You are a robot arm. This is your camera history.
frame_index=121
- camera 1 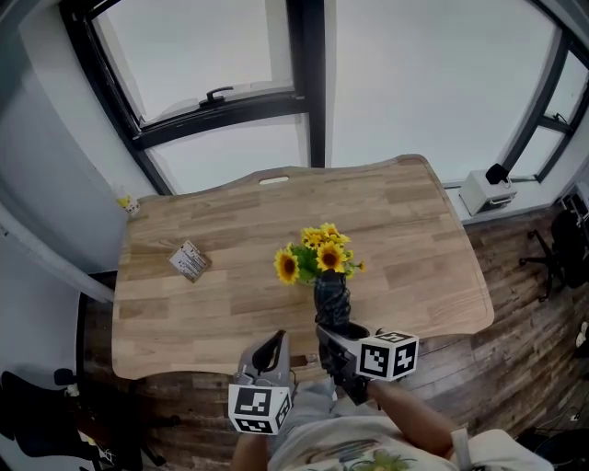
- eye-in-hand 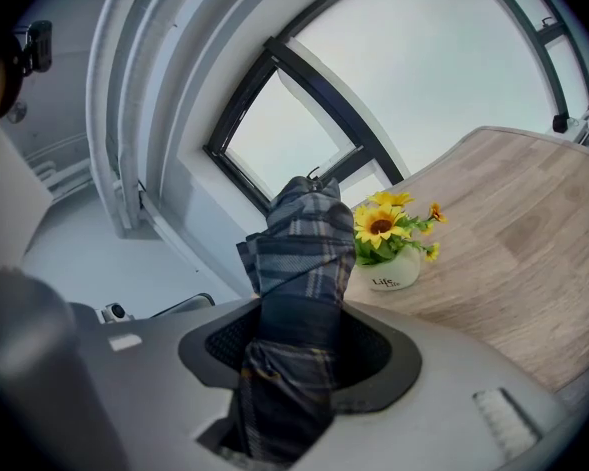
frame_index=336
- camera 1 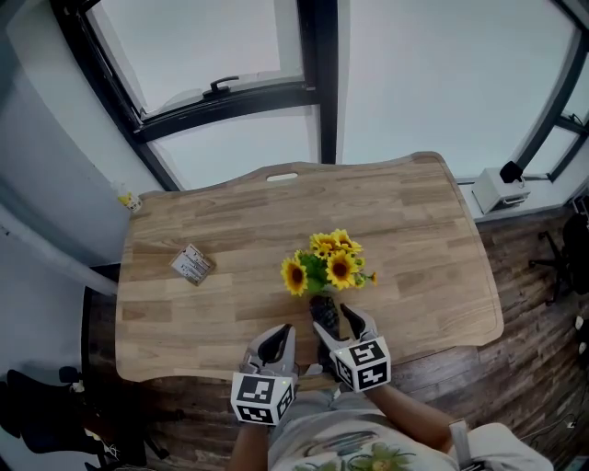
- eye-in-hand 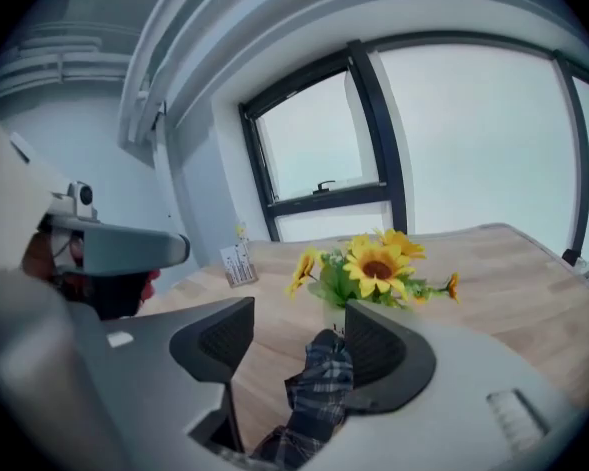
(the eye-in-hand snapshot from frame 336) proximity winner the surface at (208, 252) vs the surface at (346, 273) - The surface at (346, 273)
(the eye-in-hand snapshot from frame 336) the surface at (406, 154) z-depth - 62.8 cm
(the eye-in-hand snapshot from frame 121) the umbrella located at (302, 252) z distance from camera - 8.9 cm
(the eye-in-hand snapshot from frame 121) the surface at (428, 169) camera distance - 42.9 cm
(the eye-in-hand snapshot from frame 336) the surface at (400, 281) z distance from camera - 14.4 cm
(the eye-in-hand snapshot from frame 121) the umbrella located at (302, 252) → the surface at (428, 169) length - 66.5 cm
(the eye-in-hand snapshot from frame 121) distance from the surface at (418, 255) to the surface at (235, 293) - 148.0 cm
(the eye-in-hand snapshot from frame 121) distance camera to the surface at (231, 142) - 102.8 cm
